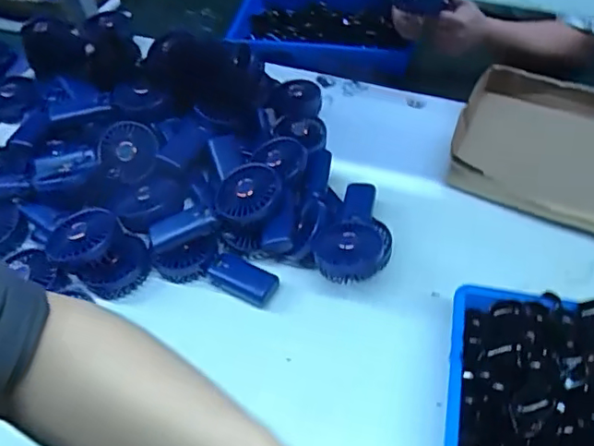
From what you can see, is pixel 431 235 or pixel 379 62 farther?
pixel 379 62

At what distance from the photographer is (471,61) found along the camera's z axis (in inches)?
41.87

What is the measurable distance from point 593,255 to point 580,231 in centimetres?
4.0

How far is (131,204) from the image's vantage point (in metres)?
0.811

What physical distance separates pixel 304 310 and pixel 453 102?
0.535m

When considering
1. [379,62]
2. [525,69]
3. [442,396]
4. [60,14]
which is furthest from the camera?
[60,14]

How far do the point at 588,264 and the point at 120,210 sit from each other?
678 millimetres

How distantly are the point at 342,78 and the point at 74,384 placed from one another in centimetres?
86.6

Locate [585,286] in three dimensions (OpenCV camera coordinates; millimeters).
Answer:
(436, 97, 800)

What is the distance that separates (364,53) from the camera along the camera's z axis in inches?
44.18

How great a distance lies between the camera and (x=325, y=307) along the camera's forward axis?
2.566ft

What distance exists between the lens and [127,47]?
1048 millimetres

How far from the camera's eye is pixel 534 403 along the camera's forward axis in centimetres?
57.0

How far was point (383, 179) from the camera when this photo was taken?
92.6cm

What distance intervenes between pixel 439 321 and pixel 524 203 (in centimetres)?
26.3

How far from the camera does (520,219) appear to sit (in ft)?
2.781

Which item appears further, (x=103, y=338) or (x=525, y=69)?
(x=525, y=69)

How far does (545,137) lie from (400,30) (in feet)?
1.243

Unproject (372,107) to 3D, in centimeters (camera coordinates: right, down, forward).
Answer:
(15.1, -22.9, 109.0)

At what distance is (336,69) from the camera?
3.682 feet

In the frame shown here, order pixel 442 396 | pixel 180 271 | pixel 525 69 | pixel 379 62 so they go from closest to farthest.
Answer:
1. pixel 442 396
2. pixel 180 271
3. pixel 525 69
4. pixel 379 62

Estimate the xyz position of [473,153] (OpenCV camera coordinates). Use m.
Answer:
(0.302, -0.118, 0.919)
